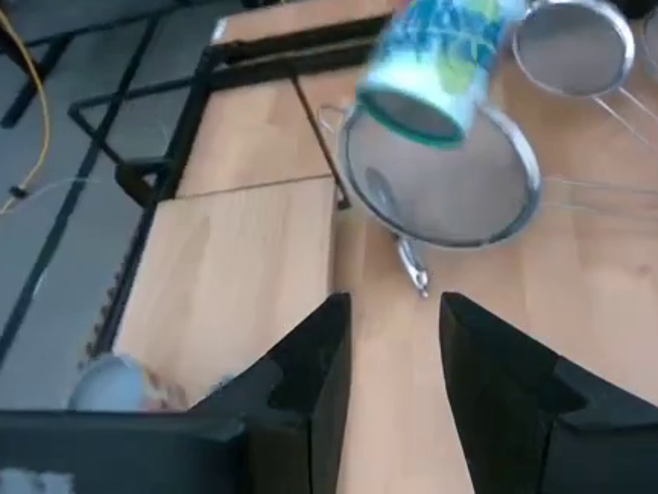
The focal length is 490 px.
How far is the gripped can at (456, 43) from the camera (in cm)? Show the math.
Physical size ≈ 5.6 cm
Opposite edges: (395, 15), (495, 61)
Apparent size = √((495 - 395)² + (61 - 15)²) = 110 px
Distance = focal length · physical size / apparent size = 490 · 5.6 / 110 = 24.9 cm
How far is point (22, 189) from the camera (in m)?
2.060
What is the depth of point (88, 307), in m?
1.621
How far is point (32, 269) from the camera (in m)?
1.774
